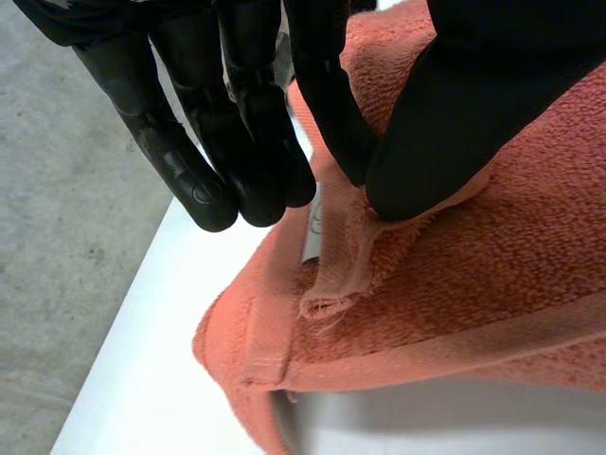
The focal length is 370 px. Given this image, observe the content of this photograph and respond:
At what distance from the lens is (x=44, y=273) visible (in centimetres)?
54.4

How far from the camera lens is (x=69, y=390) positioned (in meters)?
0.536

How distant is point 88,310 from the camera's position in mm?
574

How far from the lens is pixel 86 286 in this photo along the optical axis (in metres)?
0.579

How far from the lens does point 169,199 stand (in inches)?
27.62

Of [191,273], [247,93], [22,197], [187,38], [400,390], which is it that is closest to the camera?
[187,38]

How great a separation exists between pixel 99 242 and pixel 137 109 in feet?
1.883

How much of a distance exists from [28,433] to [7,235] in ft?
0.894

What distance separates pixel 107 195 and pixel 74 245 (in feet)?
0.325

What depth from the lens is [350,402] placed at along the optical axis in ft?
0.595

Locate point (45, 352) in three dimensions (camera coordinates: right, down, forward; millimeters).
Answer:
(-369, 174, 527)

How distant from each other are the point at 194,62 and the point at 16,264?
56.6cm

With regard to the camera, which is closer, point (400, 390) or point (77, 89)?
point (400, 390)

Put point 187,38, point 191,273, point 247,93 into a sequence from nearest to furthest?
1. point 187,38
2. point 247,93
3. point 191,273

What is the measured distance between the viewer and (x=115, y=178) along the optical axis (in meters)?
0.642

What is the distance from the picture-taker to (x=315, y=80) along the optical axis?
0.134 metres

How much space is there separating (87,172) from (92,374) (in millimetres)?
321

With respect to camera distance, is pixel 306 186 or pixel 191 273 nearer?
pixel 306 186

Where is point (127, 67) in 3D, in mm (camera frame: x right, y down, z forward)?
(-48, -44, 99)

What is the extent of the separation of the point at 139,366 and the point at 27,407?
0.775 feet

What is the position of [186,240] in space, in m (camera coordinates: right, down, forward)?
(-0.160, 0.013, 0.505)

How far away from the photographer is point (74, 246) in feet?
1.898

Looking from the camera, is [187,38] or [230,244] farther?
[230,244]
